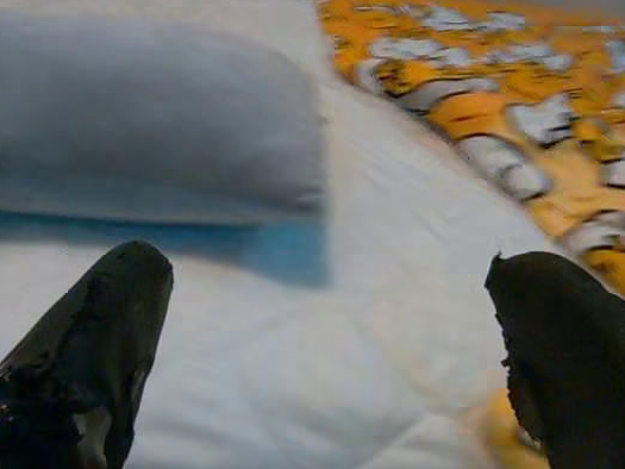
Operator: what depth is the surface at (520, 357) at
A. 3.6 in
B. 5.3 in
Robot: A
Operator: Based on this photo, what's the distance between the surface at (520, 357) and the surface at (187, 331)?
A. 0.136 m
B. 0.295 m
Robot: B
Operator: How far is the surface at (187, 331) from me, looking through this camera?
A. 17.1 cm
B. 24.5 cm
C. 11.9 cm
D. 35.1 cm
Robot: D
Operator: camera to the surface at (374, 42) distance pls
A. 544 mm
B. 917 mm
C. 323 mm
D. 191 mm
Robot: B
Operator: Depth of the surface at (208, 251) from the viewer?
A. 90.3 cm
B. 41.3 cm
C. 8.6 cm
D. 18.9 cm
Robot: B
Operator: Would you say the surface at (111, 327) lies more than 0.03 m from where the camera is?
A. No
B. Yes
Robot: B
